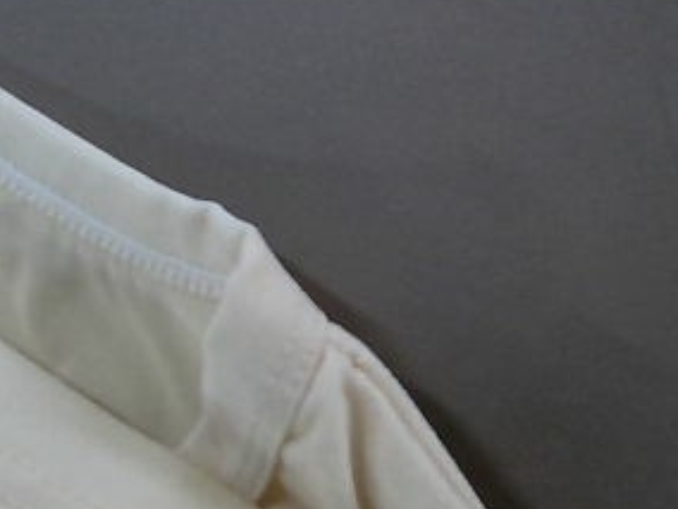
Out of the point at (242, 44) and the point at (648, 252), which one is the farther away?
Answer:
The point at (242, 44) is further away.
